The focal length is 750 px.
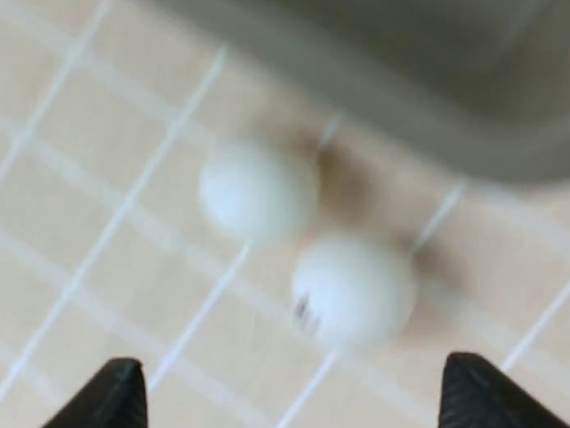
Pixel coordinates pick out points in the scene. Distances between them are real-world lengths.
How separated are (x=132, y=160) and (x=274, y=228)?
6.8cm

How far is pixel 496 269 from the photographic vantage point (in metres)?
0.25

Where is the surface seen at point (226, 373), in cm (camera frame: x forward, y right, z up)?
(27.4, -2.2, -5.8)

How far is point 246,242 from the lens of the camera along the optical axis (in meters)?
0.27

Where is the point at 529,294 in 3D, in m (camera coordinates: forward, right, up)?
(0.251, 0.081, -0.027)

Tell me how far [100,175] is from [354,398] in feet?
0.41

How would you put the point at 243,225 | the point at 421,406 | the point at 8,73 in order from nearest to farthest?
the point at 243,225
the point at 421,406
the point at 8,73

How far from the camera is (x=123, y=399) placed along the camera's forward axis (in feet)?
0.33

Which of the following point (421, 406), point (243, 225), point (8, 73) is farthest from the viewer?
point (8, 73)

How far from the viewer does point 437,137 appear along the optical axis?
0.16 m

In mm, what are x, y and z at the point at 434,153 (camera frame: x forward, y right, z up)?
(164, 32, 13)

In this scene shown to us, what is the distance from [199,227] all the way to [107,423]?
180 millimetres

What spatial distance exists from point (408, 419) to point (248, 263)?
78mm

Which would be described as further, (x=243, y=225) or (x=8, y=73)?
(x=8, y=73)

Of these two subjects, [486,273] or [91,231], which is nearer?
[486,273]

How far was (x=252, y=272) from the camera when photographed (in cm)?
26.9

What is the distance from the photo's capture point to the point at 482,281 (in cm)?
25.4

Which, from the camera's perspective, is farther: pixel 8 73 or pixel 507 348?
pixel 8 73

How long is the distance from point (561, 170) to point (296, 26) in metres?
0.07

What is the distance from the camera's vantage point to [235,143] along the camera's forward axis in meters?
0.24

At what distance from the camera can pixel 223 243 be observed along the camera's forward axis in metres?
0.27

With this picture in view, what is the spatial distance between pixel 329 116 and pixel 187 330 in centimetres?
9.4

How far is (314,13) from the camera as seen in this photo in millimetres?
255
